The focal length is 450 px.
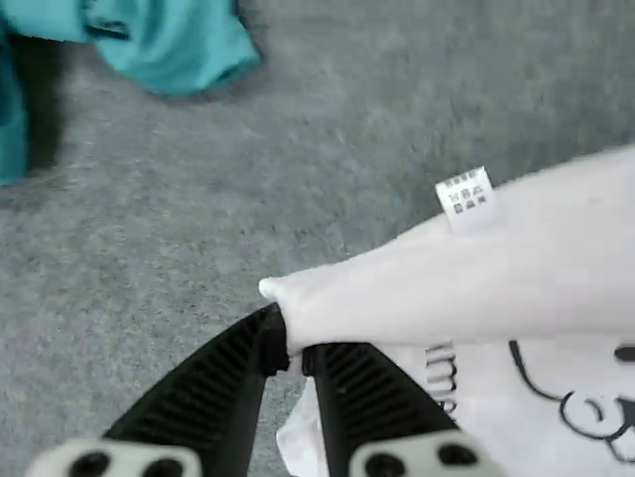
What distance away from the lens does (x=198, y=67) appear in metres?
0.198

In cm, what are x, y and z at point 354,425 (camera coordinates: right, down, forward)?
(0.9, 3.6, 8.6)

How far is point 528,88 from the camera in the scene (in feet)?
0.619

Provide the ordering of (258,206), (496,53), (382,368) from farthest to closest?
(258,206), (496,53), (382,368)

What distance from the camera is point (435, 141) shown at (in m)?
0.198

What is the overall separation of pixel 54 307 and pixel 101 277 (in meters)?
0.034

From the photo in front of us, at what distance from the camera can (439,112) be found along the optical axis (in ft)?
0.644

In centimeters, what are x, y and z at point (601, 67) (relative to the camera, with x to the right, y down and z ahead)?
(11.9, -6.7, 18.3)

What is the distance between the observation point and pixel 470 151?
0.196m

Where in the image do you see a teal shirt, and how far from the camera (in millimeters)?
(170,41), 189 millimeters

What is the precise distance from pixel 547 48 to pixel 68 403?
0.294 meters

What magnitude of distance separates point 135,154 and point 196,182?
0.112 ft

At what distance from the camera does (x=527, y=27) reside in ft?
0.606

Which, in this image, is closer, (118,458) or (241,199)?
(118,458)

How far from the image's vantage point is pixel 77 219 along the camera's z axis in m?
0.235

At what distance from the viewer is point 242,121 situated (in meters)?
0.212

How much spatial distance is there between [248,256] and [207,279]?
0.025 metres

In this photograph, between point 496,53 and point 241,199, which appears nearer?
point 496,53
